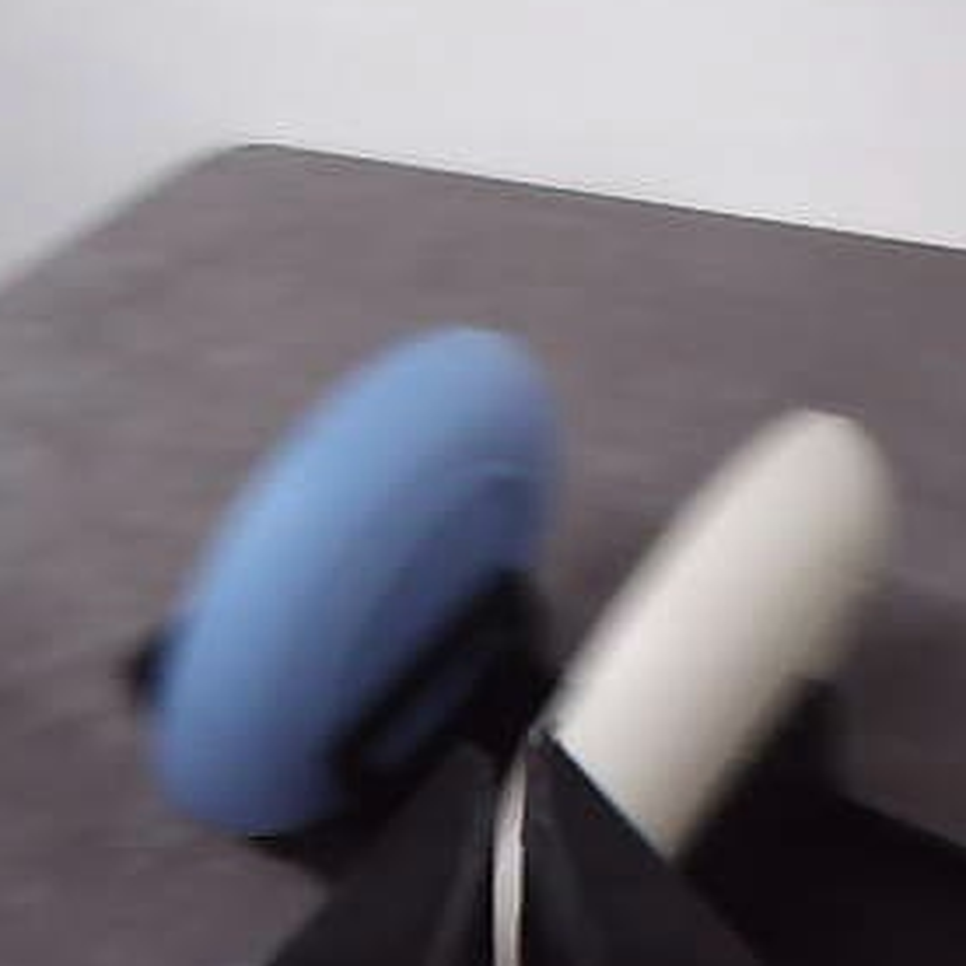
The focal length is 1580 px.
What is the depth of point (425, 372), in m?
0.50
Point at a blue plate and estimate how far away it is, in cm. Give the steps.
Position in the image: (407, 495)
Edge pixels: (172, 801), (523, 351)
Apparent size = sqrt((523 - 172)^2 + (801 - 351)^2) = 571 px
Real size ≈ 18.9 cm
Distance = focal length * real size / apparent size = 1580 * 18.9 / 571 = 52.3 cm
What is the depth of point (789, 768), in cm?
51.5
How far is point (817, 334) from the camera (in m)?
0.80
